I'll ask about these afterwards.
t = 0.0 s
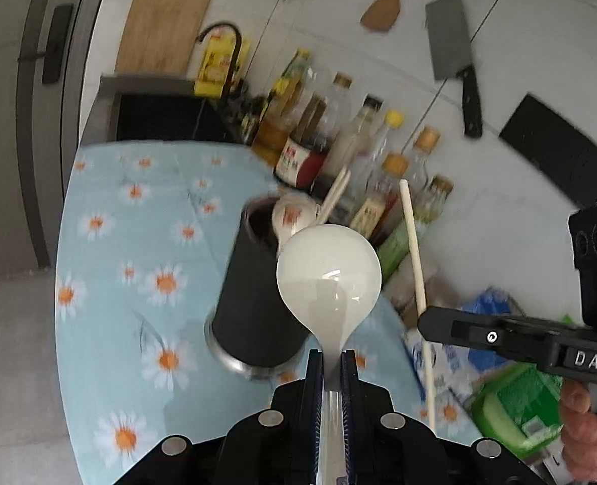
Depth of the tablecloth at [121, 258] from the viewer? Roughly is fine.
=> About 37 centimetres.
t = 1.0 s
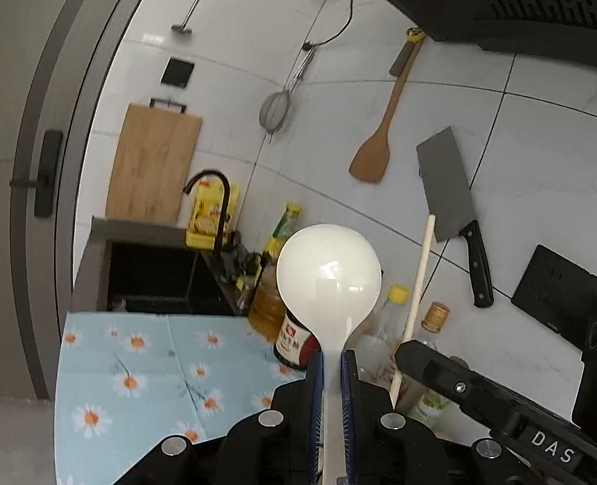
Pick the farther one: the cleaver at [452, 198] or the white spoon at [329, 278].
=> The cleaver.
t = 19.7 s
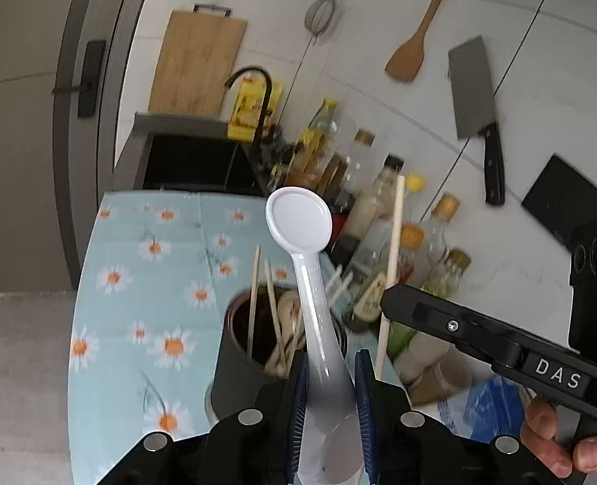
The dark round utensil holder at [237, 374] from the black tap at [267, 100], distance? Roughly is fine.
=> About 88 centimetres.
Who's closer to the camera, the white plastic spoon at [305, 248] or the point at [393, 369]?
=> The white plastic spoon at [305, 248].
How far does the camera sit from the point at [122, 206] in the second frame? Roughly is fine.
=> About 89 centimetres.
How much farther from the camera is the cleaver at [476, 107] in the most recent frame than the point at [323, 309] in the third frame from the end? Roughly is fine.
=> 28 centimetres.
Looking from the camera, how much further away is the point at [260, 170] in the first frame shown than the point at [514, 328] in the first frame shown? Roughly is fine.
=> About 55 centimetres.
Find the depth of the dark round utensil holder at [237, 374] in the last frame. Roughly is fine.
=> About 23 centimetres.
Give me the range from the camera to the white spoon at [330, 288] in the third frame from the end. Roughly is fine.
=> About 11 centimetres.
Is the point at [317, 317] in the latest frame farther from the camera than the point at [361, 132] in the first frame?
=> No.
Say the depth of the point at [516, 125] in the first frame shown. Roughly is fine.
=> About 34 centimetres.
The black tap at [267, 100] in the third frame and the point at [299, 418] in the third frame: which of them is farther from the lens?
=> The black tap at [267, 100] in the third frame.
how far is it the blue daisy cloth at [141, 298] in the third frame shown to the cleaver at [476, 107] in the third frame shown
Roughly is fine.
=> About 58 centimetres.
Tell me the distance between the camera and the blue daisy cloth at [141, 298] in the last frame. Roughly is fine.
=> About 42 centimetres.
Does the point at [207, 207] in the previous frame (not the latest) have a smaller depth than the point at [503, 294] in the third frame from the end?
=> No.
